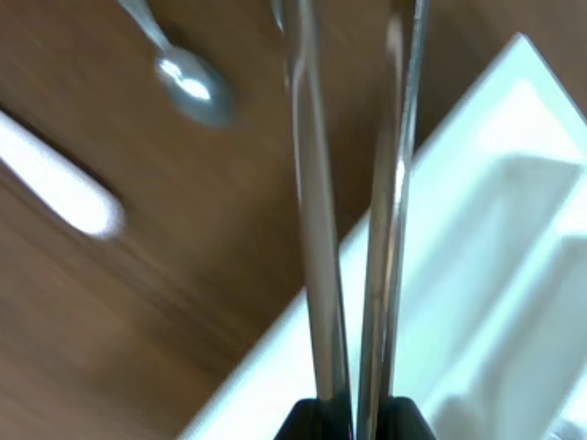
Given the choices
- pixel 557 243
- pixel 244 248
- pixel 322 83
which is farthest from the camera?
pixel 557 243

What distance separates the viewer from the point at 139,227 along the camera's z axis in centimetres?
26.8

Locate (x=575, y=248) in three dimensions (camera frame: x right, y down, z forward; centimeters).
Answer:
(20.4, 2.1, 35.1)

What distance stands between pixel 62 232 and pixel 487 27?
0.297 metres

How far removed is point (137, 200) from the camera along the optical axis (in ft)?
0.883

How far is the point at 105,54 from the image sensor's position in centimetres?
27.0

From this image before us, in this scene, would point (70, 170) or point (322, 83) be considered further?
point (322, 83)

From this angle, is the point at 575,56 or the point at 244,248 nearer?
the point at 244,248

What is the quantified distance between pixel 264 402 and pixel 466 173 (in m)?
0.204

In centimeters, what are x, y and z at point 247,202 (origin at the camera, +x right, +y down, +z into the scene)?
(-2.4, -0.9, 28.7)

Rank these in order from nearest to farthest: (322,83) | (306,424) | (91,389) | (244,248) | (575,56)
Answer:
(306,424) → (91,389) → (244,248) → (322,83) → (575,56)

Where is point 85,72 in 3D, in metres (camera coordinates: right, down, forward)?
(-0.099, -0.071, 0.266)

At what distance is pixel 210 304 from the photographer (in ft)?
0.905

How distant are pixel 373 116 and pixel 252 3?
0.093 meters

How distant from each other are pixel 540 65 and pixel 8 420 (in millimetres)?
336

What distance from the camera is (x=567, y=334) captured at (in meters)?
0.319

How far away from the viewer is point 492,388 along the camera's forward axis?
32.5 centimetres

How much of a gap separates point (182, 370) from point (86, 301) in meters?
0.057

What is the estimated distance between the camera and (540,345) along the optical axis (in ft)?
1.070

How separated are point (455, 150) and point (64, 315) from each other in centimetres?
21.0

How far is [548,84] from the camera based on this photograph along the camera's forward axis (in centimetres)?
30.1

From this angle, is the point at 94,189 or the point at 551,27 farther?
the point at 551,27

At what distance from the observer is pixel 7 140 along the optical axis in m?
0.252
